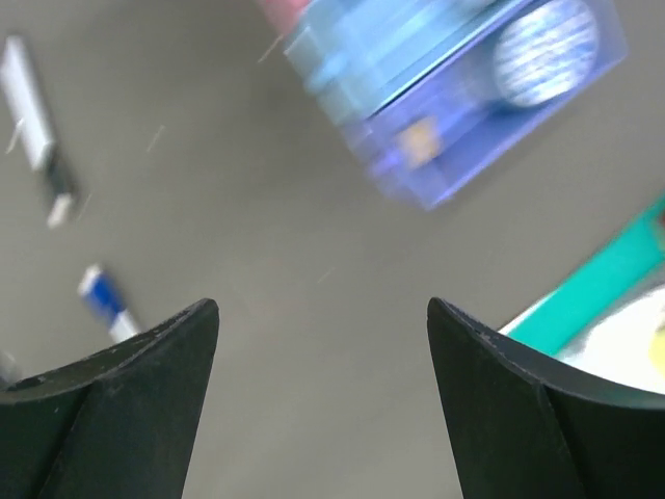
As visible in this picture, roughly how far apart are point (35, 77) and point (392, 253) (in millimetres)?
287

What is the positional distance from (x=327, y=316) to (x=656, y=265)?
0.356m

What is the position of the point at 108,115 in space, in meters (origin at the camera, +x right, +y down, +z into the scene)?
(-0.155, -0.095, 0.280)

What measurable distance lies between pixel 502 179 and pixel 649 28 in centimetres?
18.8

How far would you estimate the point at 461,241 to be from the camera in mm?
367

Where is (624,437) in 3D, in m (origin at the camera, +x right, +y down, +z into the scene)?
(0.037, 0.023, 0.051)

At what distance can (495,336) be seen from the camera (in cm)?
10.7

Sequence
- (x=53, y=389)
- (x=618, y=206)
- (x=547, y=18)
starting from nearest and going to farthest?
(x=53, y=389)
(x=547, y=18)
(x=618, y=206)

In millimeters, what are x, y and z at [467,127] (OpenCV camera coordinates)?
(112, -104, 336)

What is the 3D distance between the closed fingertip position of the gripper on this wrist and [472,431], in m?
0.065

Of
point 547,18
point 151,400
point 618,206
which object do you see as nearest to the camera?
point 151,400

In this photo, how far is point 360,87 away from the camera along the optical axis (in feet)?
0.919

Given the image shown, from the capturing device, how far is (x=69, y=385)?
0.074 metres

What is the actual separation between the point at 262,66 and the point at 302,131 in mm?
54

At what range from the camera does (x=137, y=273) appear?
30.9cm

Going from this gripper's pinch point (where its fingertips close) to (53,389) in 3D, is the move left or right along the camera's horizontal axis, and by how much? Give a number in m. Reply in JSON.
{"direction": "left", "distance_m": 0.045}

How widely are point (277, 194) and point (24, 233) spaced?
0.181m

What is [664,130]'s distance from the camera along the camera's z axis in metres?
0.390

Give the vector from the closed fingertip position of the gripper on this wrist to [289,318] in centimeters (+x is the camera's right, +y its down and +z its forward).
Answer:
(-3.3, 3.5, 19.7)

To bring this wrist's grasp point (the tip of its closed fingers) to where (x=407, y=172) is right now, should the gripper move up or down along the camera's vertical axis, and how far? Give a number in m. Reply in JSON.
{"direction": "up", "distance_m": 0.081}

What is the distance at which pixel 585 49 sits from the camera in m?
0.272

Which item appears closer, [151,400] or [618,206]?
[151,400]

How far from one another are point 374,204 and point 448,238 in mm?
77

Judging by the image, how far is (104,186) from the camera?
0.290m

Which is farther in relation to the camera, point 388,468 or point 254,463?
point 388,468

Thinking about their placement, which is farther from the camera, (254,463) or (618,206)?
(618,206)

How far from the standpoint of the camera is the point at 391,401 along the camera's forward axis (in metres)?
0.390
